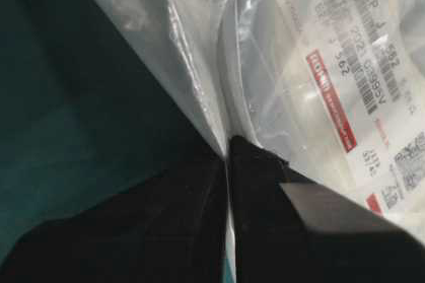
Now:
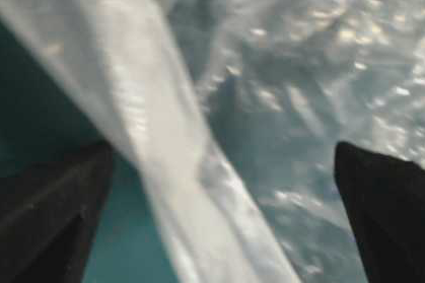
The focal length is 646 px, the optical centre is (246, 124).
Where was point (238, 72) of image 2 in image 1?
hidden
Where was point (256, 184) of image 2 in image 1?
hidden
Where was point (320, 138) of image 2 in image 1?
hidden
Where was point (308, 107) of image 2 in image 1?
hidden
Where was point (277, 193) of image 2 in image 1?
hidden
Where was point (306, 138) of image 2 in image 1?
hidden
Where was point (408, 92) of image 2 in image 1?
out of view
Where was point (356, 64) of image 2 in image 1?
hidden
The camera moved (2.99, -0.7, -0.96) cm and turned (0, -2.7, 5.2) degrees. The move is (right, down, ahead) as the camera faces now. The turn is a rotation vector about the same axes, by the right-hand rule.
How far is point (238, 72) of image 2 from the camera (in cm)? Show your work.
Match in image 1: hidden, so can't triangulate
Depth by eye: about 20.1 cm
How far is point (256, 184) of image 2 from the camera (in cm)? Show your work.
Match in image 1: hidden, so can't triangulate
Depth by eye: about 20.7 cm
